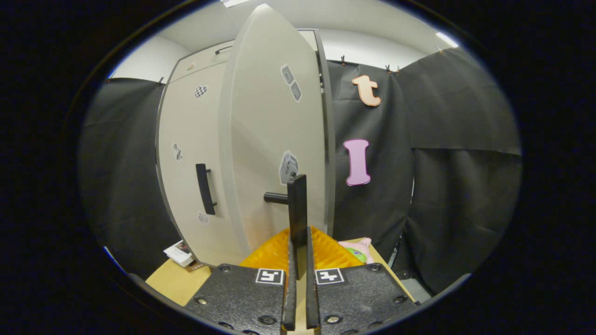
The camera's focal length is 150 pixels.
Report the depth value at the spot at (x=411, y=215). Its depth is about 86.5 cm.
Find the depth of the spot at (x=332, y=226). Approximately 35.2 cm.
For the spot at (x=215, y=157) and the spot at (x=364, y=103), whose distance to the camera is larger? It's the spot at (x=364, y=103).
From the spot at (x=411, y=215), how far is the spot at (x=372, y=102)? It's about 98.0 cm.
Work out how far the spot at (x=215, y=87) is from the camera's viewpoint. Maybe 29.3 cm.
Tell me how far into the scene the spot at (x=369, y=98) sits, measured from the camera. It's roughly 79.1 cm from the lens.
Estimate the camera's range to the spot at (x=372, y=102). The spot at (x=372, y=102) sits about 79.5 cm away.
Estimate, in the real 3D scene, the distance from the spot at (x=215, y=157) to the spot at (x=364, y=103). That's roughly 89.8 cm.
